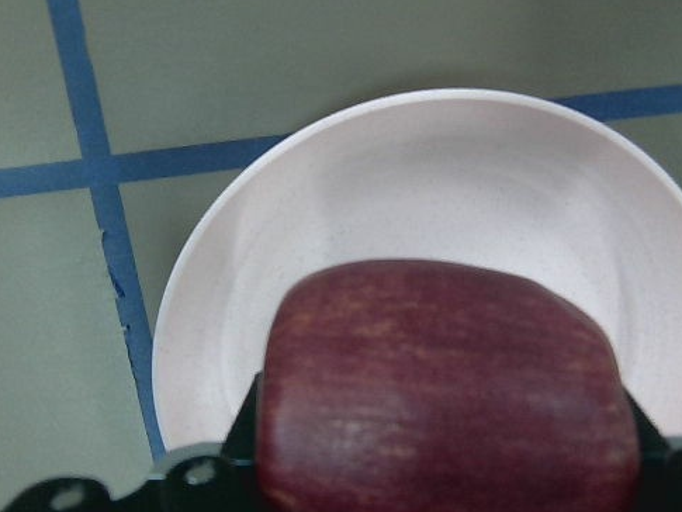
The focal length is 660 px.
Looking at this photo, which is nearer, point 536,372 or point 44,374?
point 536,372

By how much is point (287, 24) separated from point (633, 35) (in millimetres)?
117

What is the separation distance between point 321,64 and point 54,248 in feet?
0.377

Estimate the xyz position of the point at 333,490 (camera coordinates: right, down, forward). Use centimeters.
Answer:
(-0.1, 3.7, 10.5)

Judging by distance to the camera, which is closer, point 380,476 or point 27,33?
point 380,476

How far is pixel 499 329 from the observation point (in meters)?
0.117

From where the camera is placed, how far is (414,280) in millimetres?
125

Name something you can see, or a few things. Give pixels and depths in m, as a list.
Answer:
- apple (445,411): 0.108 m
- plate (485,172): 0.224 m

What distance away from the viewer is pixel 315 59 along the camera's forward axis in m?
0.220

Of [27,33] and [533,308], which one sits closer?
[533,308]

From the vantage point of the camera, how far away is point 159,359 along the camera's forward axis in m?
0.223

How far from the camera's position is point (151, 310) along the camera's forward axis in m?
0.247

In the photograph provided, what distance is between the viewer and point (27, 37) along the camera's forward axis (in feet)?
0.720

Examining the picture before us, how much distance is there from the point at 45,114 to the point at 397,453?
18.1 cm

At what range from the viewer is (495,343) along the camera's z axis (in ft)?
0.375

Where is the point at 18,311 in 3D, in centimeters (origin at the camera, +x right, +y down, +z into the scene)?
(-11.7, 2.0, 24.8)

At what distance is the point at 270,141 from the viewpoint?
0.750ft

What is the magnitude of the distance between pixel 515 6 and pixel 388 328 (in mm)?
146
